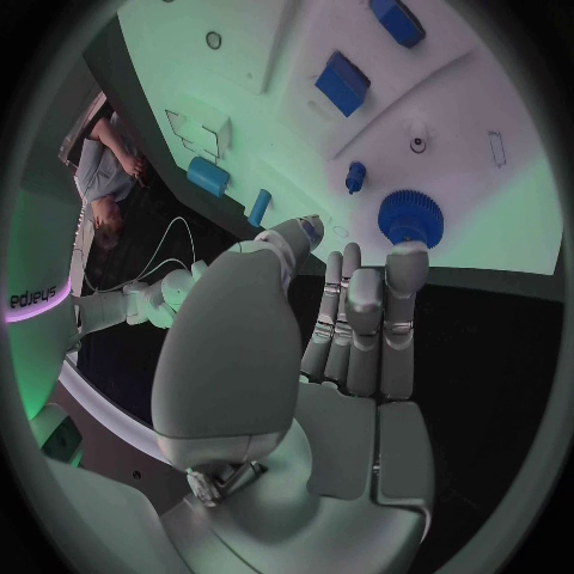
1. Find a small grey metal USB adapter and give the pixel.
Small grey metal USB adapter not found.
2. Find the blue gear and give the pixel.
(410, 218)
3. Can you tell if pixel (348, 205) is closer to the camera than pixel (344, 226)?
Yes.
